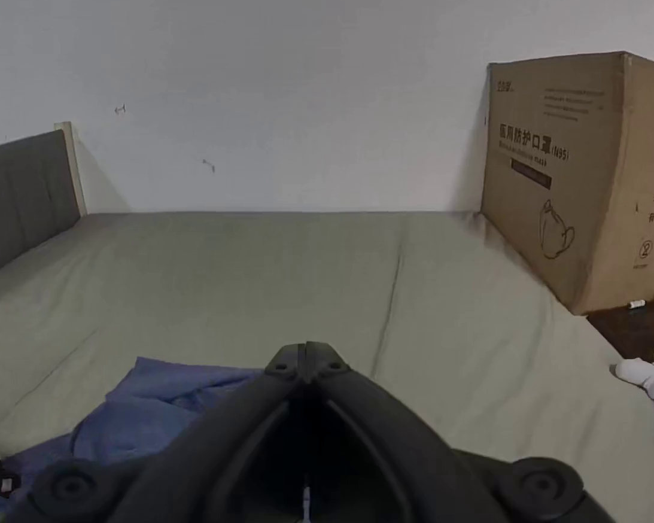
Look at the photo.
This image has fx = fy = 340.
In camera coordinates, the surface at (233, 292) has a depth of 676 mm.
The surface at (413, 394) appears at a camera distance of 449 mm.
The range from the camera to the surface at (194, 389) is 430 mm.
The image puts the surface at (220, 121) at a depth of 993 mm.
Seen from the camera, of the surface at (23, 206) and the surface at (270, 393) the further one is the surface at (23, 206).
